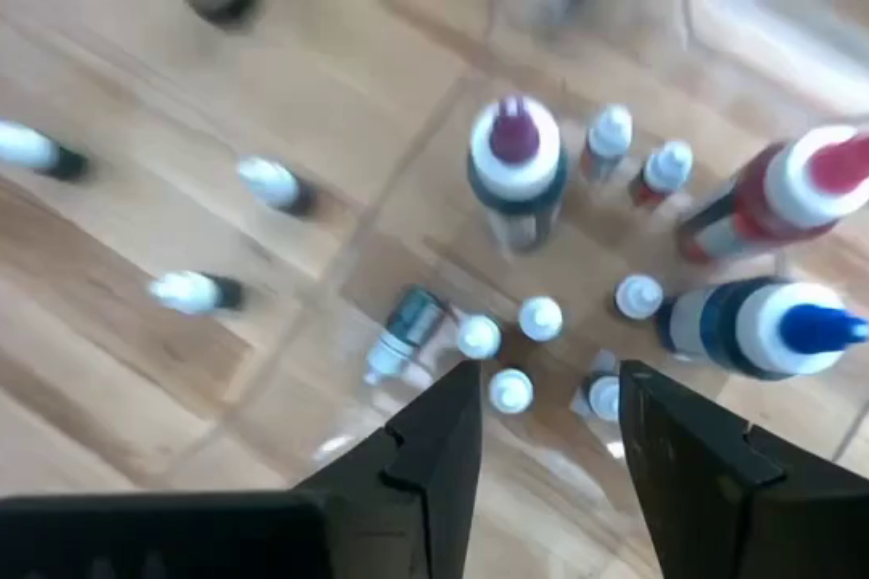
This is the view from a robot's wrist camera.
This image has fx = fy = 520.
Input: How much jaw opening does the white ribbed cap at (477, 328) require? Use centimetres. Tell me briefly.
Output: The real-world width of the white ribbed cap at (477, 328) is close to 1.7 cm.
Input: How much jaw opening does the small white-capped bottle at (541, 320) require? Use centimetres. Tell me briefly.
Output: The real-world width of the small white-capped bottle at (541, 320) is close to 1.8 cm.
Input: What distance separates the white ribbed cap at (477, 328) from the camera? Use centimetres. Tell me briefly.
Output: The distance between the lens and the white ribbed cap at (477, 328) is 20.9 cm.
